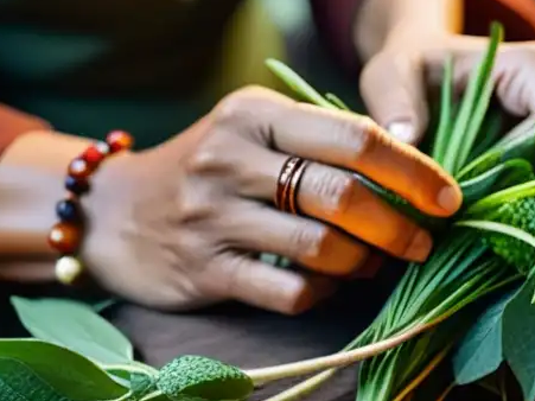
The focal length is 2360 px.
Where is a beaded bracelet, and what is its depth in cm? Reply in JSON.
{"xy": [74, 207], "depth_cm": 100.8}
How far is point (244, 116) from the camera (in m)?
0.951
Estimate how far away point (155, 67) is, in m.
1.171
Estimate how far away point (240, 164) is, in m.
0.952
